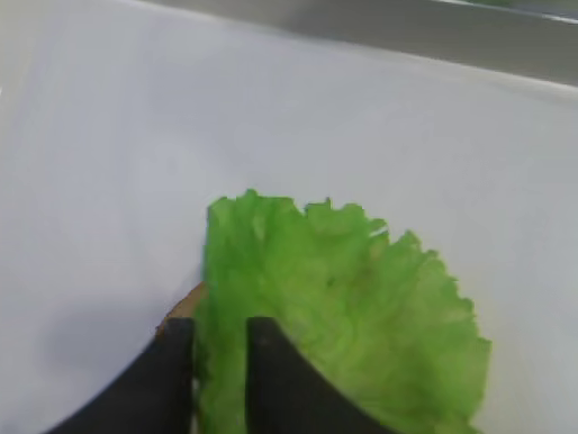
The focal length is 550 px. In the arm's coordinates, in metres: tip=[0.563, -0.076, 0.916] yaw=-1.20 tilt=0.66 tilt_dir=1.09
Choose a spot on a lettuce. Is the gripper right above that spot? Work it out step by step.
Lettuce: at (353, 319)
Where the gripper would land: (318, 339)
Error right in the image: about 0.017 m
Error up in the image: about 0.008 m
Image right, in the arm's axes = (cos(yaw), sin(yaw)) = (cos(-1.20), sin(-1.20)) = (0.362, -0.932)
Image up, in the arm's axes = (-sin(yaw), cos(yaw)) = (0.932, 0.362)
Move = error right * image right + error up * image up = 0.017 * (0.362, -0.932) + 0.008 * (0.932, 0.362) = (0.014, -0.013) m
Target = tip + move = (0.563, -0.076) + (0.014, -0.013) = (0.577, -0.089) m
Distance to move = sqrt(0.014^2 + (-0.013)^2) = 0.019 m
Lined up (within 0.02 m)? 0.019 < 0.02, so yes
